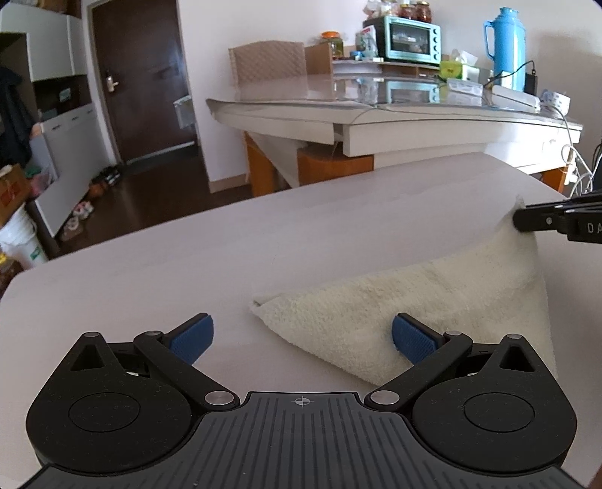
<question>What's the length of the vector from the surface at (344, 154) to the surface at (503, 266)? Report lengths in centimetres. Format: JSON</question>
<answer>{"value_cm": 23.7}</answer>
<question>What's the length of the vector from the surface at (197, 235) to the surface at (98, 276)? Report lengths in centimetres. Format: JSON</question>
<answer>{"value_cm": 11.4}</answer>
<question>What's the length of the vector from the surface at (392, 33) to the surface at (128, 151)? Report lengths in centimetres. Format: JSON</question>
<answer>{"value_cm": 291.7}</answer>
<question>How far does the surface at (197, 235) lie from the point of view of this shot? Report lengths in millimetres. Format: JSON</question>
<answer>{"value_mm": 265}</answer>
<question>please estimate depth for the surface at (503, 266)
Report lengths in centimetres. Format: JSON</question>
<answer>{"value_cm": 17.6}</answer>
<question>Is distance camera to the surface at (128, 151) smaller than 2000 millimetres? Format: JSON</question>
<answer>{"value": false}</answer>
